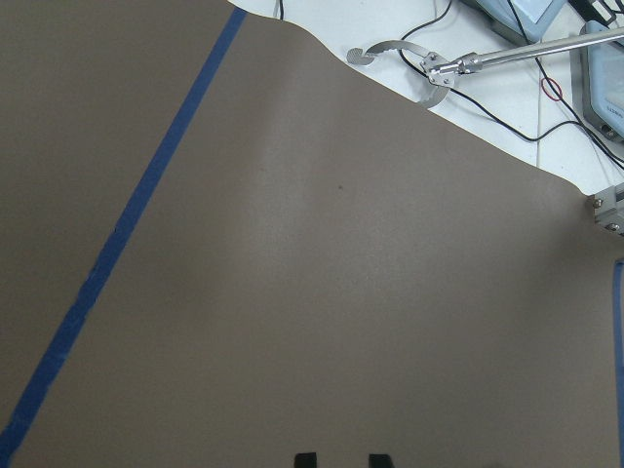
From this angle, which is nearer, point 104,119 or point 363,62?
point 104,119

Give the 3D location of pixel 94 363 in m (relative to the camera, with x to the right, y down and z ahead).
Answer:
(-0.112, 0.065, 0.233)

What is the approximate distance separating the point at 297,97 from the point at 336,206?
0.305 ft

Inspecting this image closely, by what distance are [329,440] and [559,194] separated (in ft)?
1.039

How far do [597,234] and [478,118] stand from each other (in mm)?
228

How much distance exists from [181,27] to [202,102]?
65 millimetres

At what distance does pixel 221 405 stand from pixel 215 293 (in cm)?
6.3

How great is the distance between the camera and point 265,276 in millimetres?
286

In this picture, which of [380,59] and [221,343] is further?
[380,59]

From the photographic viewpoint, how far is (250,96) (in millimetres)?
332

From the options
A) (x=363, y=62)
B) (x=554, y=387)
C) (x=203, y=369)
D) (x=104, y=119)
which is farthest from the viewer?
(x=363, y=62)

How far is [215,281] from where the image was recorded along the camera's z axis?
0.273 m

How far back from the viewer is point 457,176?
38.5 centimetres

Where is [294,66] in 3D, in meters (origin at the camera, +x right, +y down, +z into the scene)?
(-0.014, -0.135, 0.359)

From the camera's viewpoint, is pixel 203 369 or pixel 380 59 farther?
pixel 380 59

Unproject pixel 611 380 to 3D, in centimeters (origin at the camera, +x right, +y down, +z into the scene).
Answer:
(24.4, 11.8, 36.8)

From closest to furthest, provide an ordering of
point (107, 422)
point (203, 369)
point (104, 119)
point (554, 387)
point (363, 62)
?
point (107, 422) → point (203, 369) → point (104, 119) → point (554, 387) → point (363, 62)

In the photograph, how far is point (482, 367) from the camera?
1.063ft

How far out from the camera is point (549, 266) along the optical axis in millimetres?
387

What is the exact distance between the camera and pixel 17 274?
0.769 ft

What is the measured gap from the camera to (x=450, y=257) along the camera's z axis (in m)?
0.350

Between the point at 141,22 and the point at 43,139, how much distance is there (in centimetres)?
11.6

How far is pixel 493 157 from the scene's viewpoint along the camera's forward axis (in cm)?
41.1
